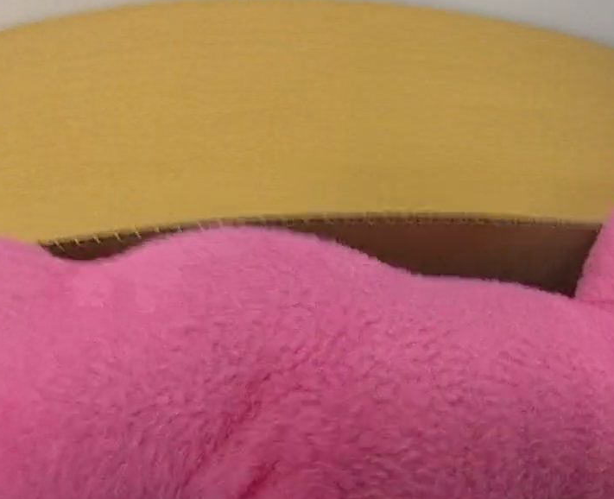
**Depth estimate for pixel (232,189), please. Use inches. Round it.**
11 in

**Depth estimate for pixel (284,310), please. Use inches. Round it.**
4 in

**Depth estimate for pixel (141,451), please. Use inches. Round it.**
4 in

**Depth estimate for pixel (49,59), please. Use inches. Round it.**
15 in

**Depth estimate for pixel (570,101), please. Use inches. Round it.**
16 in

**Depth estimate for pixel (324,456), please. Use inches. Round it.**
4 in

